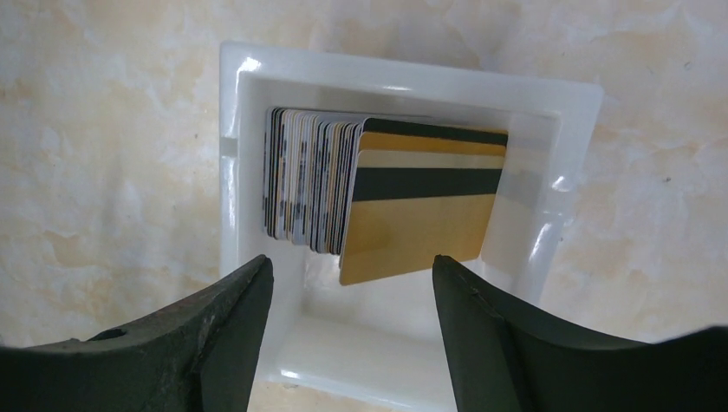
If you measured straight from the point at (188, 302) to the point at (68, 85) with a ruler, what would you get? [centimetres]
Approximately 21.5 centimeters.
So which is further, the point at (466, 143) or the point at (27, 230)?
The point at (27, 230).
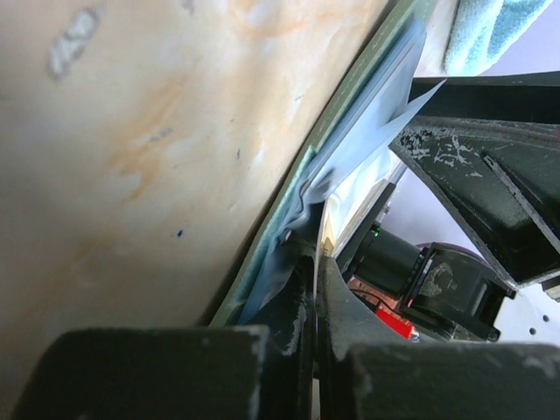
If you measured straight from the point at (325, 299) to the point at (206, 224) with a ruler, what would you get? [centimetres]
Approximately 4.2 centimeters.
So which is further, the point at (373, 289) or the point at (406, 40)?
The point at (373, 289).
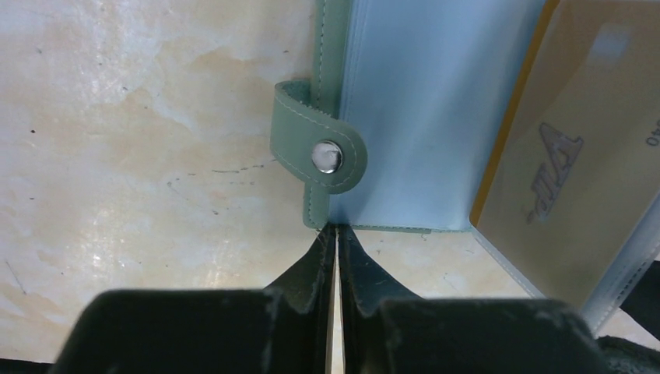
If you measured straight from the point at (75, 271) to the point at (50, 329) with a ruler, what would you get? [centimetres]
Approximately 4.3 centimeters.
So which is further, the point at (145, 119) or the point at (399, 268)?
The point at (399, 268).
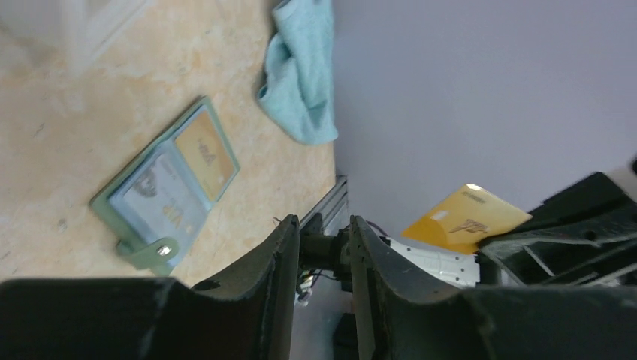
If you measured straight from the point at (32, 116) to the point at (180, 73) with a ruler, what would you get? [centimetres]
Approximately 13.7 centimeters.
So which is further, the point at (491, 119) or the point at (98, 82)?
The point at (491, 119).
